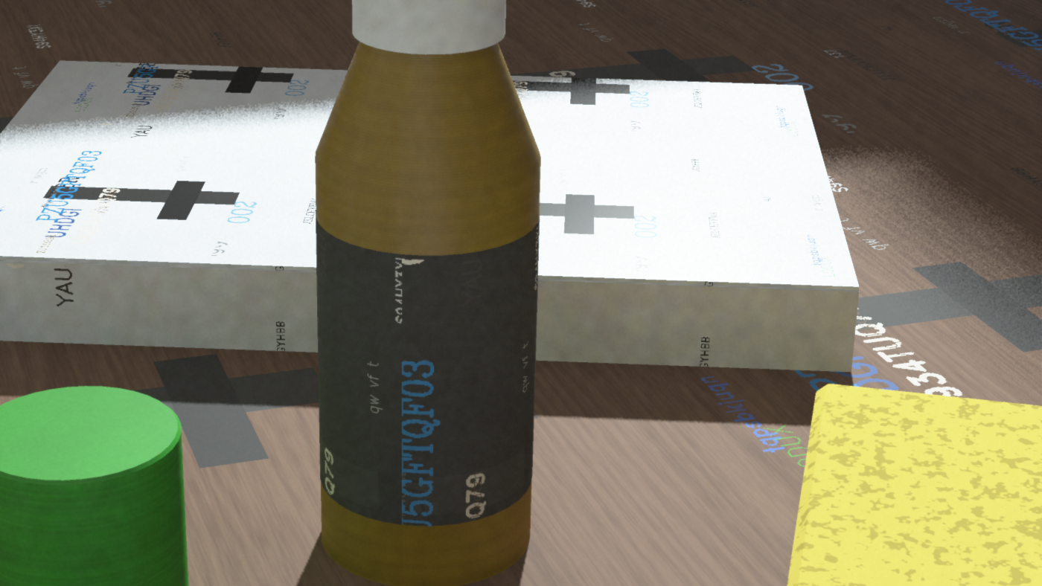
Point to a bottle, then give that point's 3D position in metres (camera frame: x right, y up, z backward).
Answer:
(426, 299), at (-0.018, -0.001, -0.405)

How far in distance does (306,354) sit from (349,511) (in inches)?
4.31

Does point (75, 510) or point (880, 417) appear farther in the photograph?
point (880, 417)

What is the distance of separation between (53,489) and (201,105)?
0.927 ft

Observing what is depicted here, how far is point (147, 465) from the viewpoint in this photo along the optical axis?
383mm

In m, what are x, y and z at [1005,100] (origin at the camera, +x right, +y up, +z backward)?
(0.173, 0.069, -0.741)

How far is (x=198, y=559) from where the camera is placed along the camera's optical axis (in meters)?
0.440

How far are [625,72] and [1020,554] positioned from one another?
41.2 cm

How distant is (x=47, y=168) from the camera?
58.8cm

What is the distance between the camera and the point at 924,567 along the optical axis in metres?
0.369

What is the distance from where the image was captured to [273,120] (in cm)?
63.1

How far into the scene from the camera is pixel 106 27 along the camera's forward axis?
2.620 ft

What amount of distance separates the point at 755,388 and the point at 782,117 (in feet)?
0.485

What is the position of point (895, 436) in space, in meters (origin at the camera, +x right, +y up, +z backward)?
(0.075, -0.029, -0.415)

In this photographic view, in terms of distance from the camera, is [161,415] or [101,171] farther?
[101,171]

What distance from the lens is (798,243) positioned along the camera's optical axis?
0.549 metres

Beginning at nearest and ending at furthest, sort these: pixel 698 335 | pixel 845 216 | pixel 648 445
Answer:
pixel 648 445 < pixel 698 335 < pixel 845 216

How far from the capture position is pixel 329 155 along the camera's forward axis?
0.406 meters
